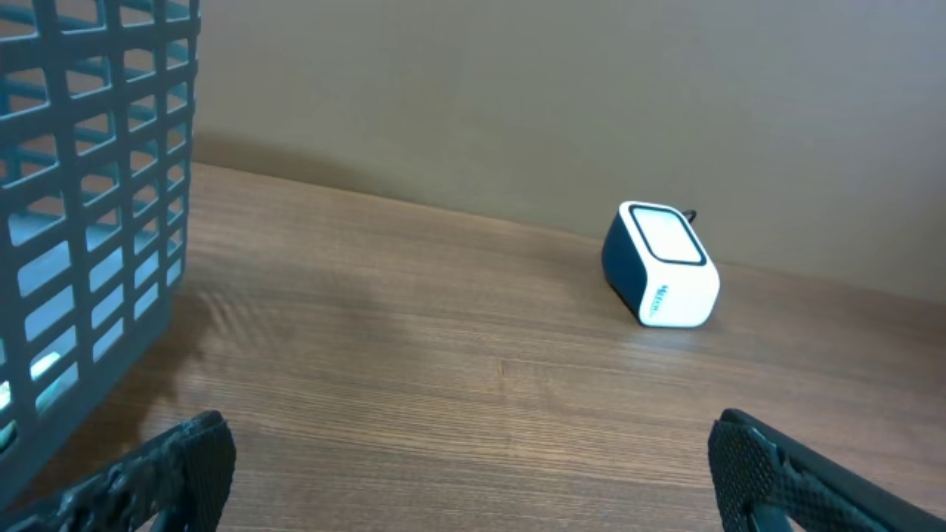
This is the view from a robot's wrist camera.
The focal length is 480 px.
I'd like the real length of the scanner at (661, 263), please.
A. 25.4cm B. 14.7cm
B
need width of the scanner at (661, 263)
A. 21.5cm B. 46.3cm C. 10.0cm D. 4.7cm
C
